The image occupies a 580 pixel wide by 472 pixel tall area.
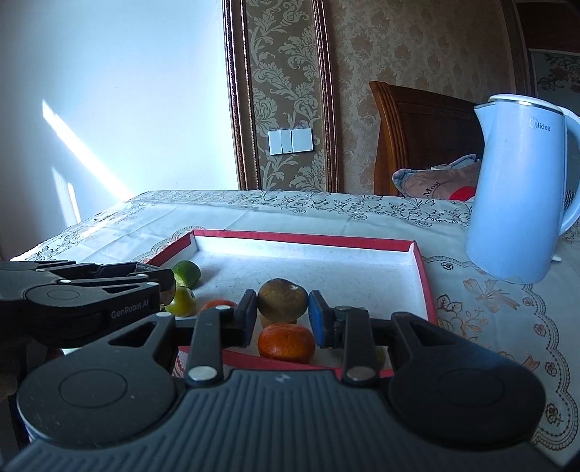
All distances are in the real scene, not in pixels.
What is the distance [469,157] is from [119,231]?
168.4 cm

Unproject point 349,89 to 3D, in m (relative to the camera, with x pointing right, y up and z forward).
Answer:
(0.298, 0.618, 1.056)

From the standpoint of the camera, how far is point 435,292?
26.6cm

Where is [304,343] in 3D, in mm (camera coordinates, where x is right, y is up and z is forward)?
(17, -85, 189)

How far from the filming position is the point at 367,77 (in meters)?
1.06

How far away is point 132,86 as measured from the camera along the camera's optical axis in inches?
30.81

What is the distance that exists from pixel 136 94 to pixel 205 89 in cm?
26.7

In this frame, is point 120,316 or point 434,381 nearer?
point 434,381

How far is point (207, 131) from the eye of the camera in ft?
3.00

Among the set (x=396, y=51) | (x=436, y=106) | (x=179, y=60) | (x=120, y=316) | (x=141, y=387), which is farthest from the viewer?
(x=436, y=106)

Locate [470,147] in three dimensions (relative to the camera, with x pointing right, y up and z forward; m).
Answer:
(1.149, 0.503, 1.298)

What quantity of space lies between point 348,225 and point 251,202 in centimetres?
26.0

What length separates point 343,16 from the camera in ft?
3.02

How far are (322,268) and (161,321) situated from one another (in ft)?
0.89

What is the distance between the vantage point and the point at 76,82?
0.69 meters

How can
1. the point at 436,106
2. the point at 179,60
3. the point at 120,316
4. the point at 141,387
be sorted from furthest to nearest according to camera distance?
the point at 436,106 > the point at 179,60 > the point at 120,316 > the point at 141,387

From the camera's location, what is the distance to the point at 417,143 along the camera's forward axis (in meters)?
1.12

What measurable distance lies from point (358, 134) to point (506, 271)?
1.01 meters

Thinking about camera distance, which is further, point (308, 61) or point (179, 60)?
point (308, 61)

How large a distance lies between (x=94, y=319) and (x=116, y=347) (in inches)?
2.26

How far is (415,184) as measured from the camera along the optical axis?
98.3cm

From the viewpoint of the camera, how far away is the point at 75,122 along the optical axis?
29.27 inches

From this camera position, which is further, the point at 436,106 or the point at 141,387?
the point at 436,106
